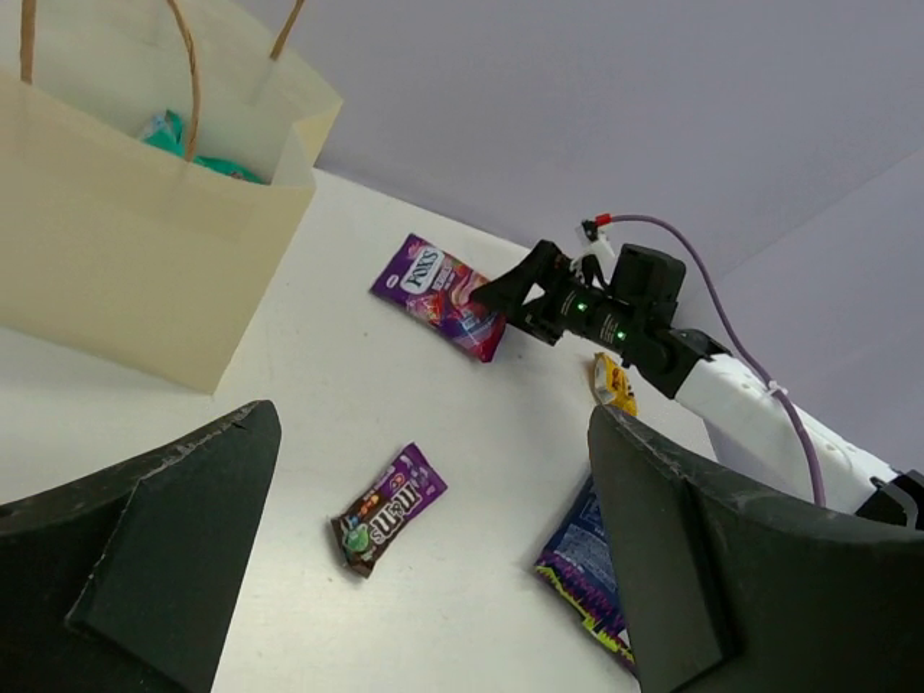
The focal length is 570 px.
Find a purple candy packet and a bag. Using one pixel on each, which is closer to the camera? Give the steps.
Purple candy packet: at (409, 484), depth ≈ 56.8 cm
Bag: at (139, 253), depth ≈ 36.2 cm
Compare the depths: 36.2 < 56.8
Closer to the camera: bag
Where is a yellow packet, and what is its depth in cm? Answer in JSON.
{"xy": [611, 381], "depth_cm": 81.6}
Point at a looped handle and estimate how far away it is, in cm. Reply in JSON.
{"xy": [26, 28], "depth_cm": 28.6}
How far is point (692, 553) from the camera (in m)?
0.084
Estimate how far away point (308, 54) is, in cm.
62.4
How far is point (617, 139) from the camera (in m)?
0.759
